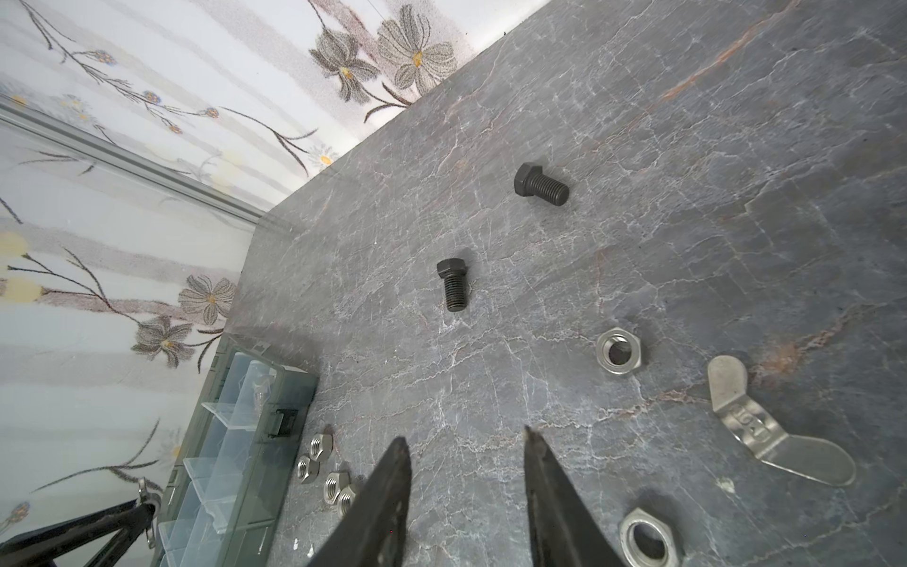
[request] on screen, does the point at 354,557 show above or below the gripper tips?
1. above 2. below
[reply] 2. below
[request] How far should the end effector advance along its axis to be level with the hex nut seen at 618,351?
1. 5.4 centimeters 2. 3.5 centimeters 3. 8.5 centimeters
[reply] 3. 8.5 centimeters
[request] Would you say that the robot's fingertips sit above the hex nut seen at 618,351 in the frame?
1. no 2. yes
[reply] 1. no
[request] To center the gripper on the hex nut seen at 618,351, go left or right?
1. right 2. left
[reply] 1. right
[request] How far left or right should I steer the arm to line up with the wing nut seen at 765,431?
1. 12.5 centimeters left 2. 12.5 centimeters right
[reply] 2. 12.5 centimeters right
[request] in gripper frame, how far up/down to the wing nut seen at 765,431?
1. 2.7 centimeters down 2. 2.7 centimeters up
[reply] 1. 2.7 centimeters down
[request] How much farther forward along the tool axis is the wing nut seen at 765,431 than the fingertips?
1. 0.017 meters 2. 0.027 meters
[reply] 2. 0.027 meters
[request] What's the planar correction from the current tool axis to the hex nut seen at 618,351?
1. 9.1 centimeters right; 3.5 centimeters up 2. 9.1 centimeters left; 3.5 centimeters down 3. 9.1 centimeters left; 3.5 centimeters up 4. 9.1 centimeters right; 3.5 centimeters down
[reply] 4. 9.1 centimeters right; 3.5 centimeters down
